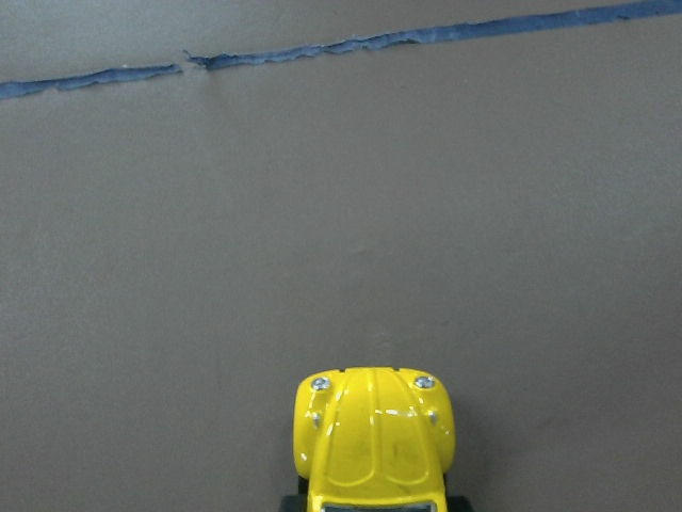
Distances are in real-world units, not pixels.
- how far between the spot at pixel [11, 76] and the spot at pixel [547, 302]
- 25.9 centimeters
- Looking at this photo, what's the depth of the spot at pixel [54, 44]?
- 23.8 centimeters
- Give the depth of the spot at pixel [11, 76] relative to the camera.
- 23.2 centimeters
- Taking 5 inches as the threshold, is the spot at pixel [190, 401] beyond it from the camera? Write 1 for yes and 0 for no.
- 1
